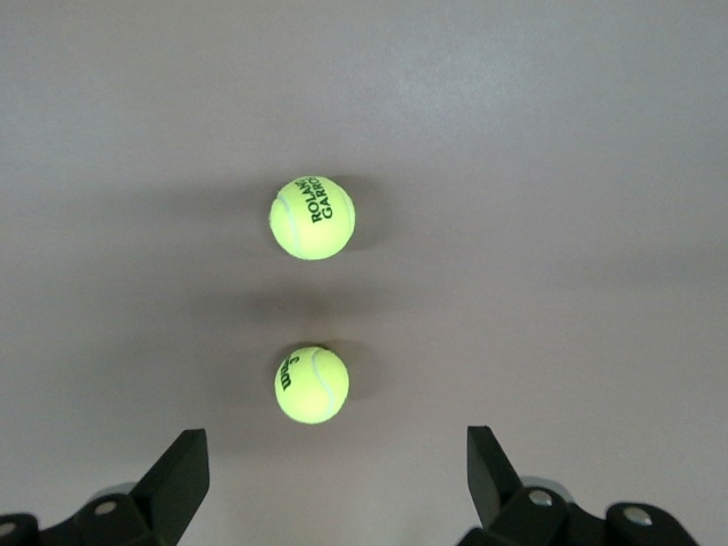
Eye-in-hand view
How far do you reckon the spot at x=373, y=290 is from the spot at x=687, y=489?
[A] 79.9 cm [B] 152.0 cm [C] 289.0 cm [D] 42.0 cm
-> [D]
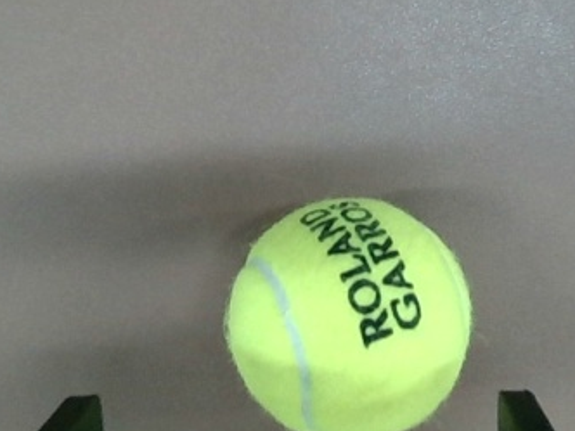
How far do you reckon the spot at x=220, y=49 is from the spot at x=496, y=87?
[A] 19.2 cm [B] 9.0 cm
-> [B]
